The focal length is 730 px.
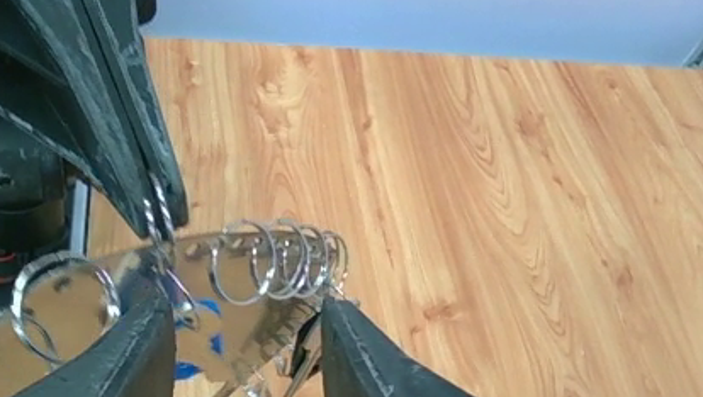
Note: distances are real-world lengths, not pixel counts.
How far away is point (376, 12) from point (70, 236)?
434mm

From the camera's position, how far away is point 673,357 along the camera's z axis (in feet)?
2.06

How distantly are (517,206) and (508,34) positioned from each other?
10.54 inches

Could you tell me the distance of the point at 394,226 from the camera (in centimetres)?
64.4

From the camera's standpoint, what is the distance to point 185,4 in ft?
2.52

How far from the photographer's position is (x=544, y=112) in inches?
31.12

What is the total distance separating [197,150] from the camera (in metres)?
0.65

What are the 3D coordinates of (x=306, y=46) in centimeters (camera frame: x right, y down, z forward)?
(-5.0, -15.9, 77.4)

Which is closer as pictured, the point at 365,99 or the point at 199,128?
the point at 199,128

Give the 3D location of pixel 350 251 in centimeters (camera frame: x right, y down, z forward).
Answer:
(-0.3, 4.5, 61.6)

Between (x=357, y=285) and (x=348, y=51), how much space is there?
0.961 feet

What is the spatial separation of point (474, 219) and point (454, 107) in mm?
144

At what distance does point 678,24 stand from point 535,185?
1.112ft

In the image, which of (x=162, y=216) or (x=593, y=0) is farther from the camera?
(x=593, y=0)

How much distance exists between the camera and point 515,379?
0.58m

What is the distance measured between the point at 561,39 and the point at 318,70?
0.32 m

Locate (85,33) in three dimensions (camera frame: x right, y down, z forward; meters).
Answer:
(-0.058, -0.036, 0.154)

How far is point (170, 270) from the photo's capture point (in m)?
0.16

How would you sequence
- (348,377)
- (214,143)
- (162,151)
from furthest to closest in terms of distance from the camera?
1. (214,143)
2. (162,151)
3. (348,377)

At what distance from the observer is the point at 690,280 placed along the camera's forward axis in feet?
2.25

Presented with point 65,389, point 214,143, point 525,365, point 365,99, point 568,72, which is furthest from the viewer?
point 568,72

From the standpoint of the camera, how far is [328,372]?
0.478ft

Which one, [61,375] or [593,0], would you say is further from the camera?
[593,0]
